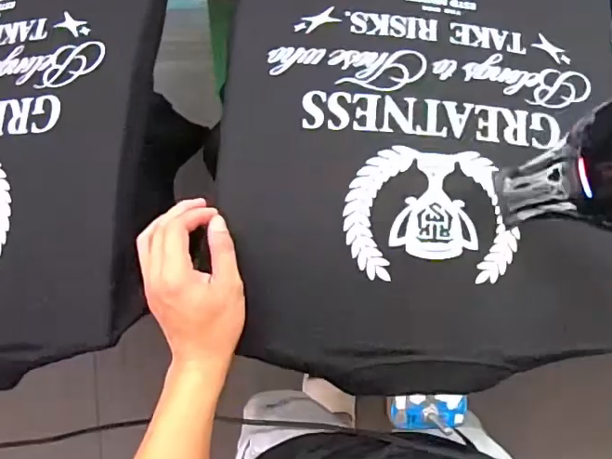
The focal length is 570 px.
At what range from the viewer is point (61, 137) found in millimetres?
539

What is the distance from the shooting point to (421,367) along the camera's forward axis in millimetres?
524

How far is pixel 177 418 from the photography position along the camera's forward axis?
0.42 metres

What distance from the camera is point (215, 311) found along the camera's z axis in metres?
0.46

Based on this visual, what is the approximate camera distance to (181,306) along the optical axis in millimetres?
444

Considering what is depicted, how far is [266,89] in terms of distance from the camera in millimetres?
549
